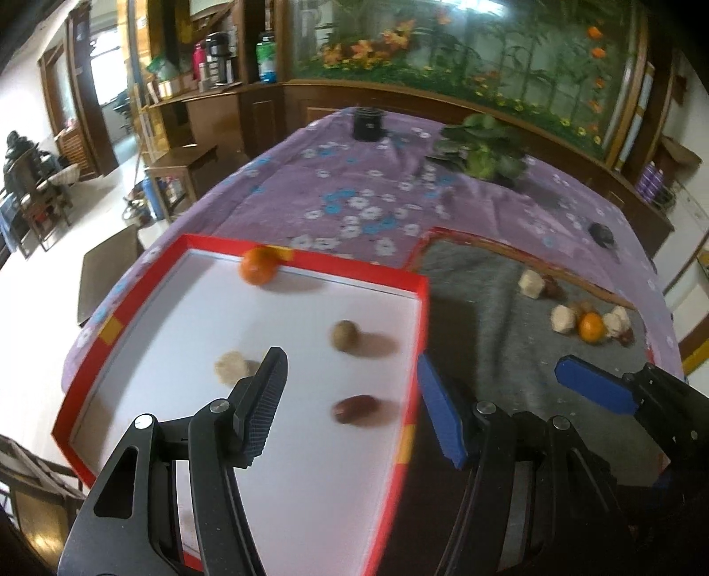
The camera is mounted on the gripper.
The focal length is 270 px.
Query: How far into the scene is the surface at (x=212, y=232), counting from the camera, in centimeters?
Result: 30.3
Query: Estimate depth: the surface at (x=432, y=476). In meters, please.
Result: 0.150
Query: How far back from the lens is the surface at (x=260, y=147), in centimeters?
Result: 136.7
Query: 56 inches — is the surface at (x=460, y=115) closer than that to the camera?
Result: yes
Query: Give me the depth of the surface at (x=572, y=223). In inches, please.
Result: 14.8
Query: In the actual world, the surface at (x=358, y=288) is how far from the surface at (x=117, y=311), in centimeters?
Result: 23.5
